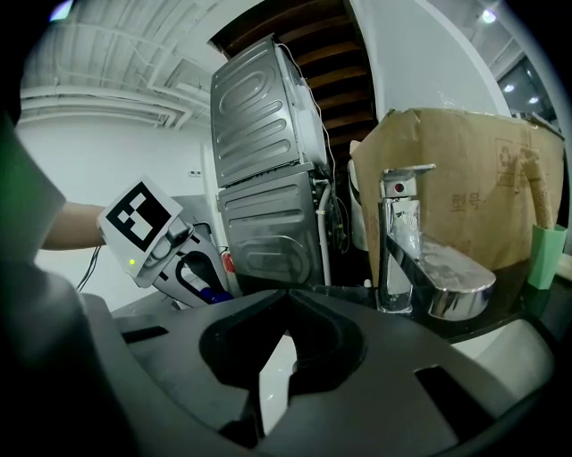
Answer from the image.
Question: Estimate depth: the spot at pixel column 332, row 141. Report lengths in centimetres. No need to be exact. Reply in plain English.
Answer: The distance from the camera to the spot at pixel column 332, row 141 is 166 cm.

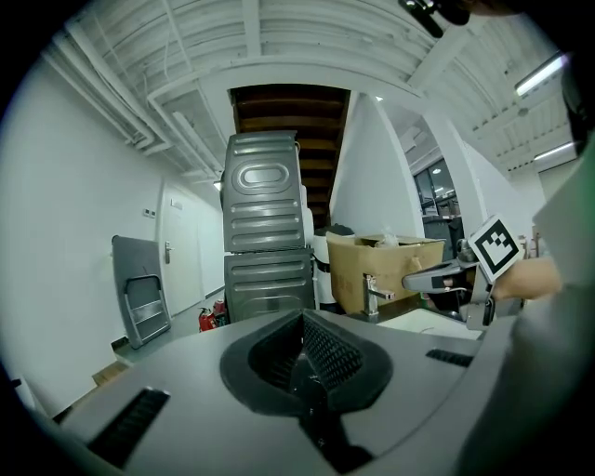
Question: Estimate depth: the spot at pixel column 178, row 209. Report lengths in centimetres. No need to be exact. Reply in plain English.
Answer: The distance from the camera to the spot at pixel column 178, row 209 is 191 cm.

